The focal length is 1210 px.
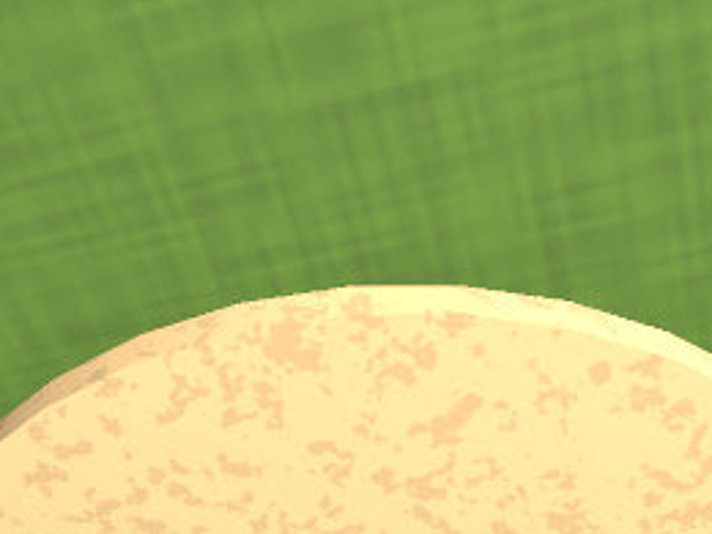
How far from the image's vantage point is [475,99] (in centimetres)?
8.9

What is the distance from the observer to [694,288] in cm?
9.8

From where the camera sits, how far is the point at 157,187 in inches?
3.64

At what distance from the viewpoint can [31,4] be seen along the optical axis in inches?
3.35

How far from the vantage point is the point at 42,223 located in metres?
0.094

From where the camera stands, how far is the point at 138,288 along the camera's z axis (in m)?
0.097

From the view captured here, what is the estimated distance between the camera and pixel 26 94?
0.290 feet
